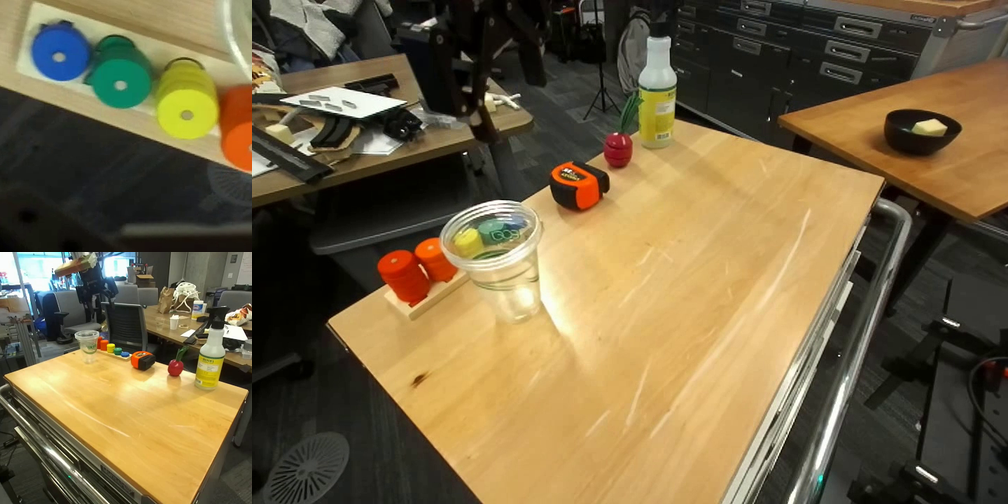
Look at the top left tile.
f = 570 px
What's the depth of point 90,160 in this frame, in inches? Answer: 58.0 inches.
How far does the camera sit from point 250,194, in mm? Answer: 1476 millimetres.
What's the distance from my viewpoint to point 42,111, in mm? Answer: 1405 millimetres.
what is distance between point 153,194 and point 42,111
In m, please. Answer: 0.364 metres.
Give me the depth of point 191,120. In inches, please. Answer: 14.1 inches.
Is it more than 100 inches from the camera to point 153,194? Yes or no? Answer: No.
